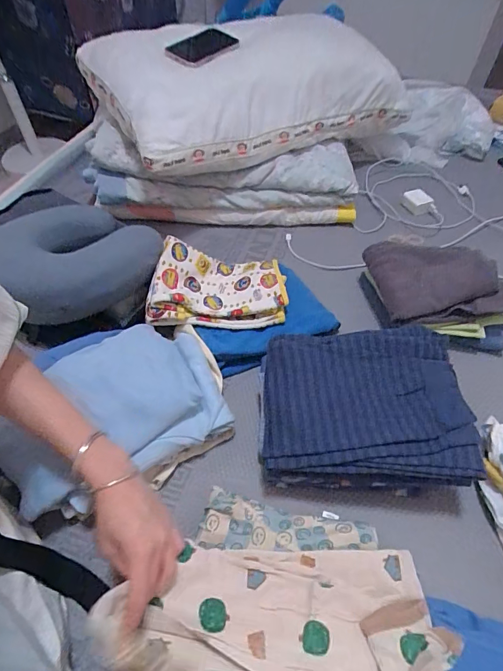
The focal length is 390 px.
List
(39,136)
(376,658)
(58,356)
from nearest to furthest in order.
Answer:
(376,658) < (58,356) < (39,136)

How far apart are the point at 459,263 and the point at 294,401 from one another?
15.95 inches

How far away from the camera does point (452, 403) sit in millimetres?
484

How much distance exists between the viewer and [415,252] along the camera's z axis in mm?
673

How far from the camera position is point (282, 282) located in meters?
0.680

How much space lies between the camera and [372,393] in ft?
1.624

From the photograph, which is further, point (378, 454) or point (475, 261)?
point (475, 261)

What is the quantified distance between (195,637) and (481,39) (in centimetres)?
241.6

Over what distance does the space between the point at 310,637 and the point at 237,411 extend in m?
0.282

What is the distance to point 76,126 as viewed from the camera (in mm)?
1723

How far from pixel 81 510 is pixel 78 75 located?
178.7 cm

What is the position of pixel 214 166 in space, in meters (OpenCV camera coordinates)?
(-0.071, -0.330, 0.752)

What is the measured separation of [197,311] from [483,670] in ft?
1.808

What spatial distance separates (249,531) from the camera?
0.464 m

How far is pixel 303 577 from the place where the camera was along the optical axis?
17.17 inches

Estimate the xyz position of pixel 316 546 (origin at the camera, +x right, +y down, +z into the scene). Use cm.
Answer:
(7.6, 24.6, 45.6)

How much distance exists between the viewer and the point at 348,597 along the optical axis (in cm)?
42.6

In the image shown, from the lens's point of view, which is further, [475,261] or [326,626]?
[475,261]

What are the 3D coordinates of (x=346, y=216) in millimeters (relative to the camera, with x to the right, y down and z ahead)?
(208, -261, 844)

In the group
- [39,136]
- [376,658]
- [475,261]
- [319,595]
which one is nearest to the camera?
[376,658]

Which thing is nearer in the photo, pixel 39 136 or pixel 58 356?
pixel 58 356

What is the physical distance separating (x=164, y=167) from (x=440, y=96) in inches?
34.83

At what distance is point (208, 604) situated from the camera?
0.411m
